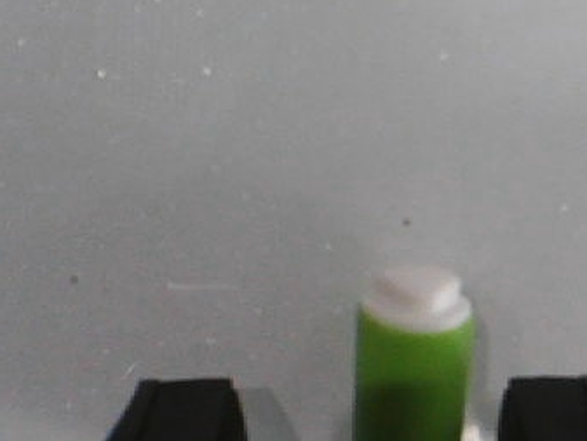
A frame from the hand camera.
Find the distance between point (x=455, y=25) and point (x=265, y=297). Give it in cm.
Just about 4.8 centimeters.
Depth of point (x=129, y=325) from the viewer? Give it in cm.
Its depth is about 13.0 centimeters.
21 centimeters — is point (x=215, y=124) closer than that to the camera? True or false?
True
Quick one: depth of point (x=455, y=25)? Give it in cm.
I'd estimate 11.7 centimeters.
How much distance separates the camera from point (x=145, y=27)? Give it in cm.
Close to 12.0 centimeters.
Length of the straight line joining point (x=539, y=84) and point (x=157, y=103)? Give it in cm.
My estimate is 5.4 centimeters.
